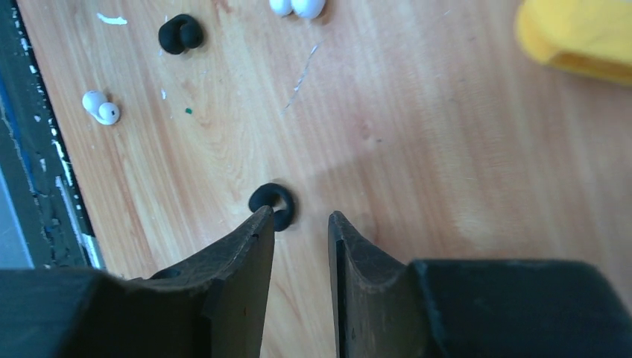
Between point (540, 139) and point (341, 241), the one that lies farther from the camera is point (540, 139).
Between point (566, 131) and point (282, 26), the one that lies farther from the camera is point (282, 26).
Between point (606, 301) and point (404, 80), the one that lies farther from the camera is point (404, 80).
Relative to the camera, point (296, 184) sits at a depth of 17.5 cm.
